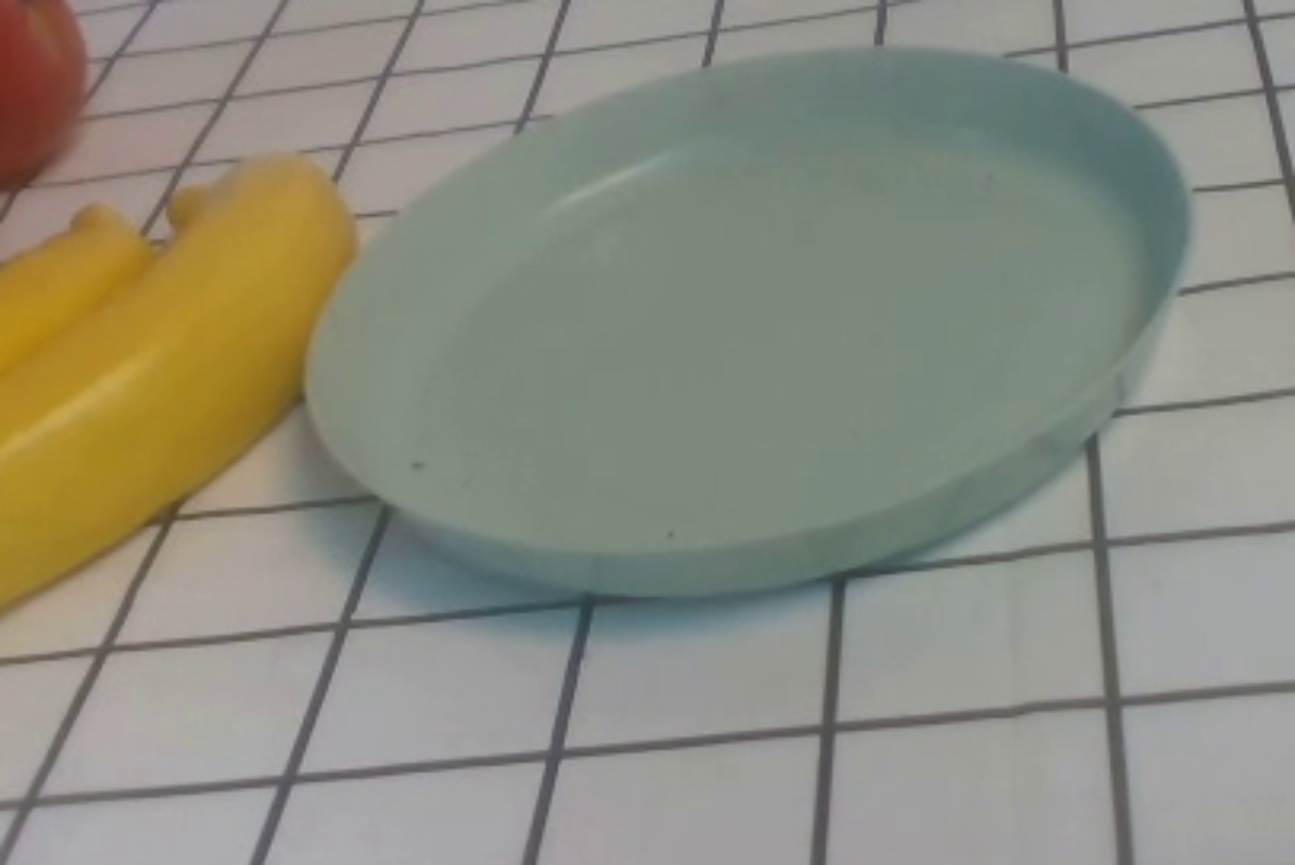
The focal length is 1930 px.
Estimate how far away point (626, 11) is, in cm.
59.3
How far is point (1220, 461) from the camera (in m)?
0.376
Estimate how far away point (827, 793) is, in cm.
32.6
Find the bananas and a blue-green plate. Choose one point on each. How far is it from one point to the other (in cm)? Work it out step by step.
Bananas: at (100, 397), depth ≈ 40.1 cm
Blue-green plate: at (754, 314), depth ≈ 43.9 cm
Difference across the image ≈ 13.3 cm
Depth difference = 43.9 − 40.1 = 3.8 cm
Total distance = √(difference across the image² + depth difference²) = √(13.3² + 3.8²) = 13.8 cm
